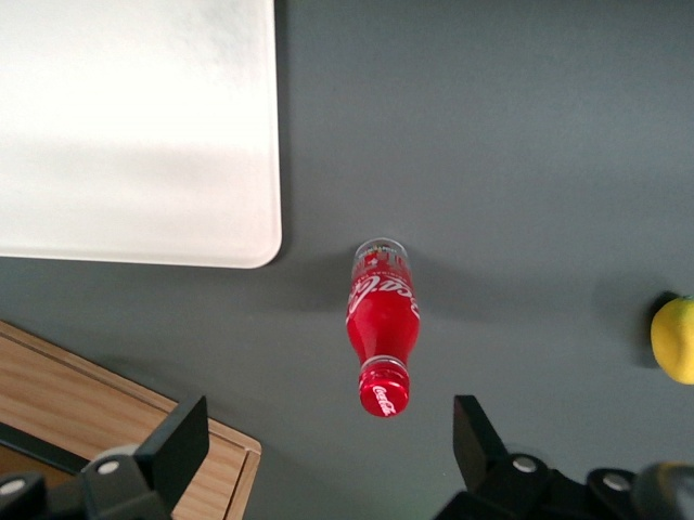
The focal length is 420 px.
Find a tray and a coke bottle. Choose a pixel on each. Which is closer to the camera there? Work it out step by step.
Tray: at (130, 130), depth ≈ 34.5 cm
Coke bottle: at (382, 324), depth ≈ 25.9 cm
Comparison: 25.9 < 34.5
Closer to the camera: coke bottle
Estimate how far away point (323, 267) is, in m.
0.390
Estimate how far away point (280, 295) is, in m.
0.404
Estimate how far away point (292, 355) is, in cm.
43.3
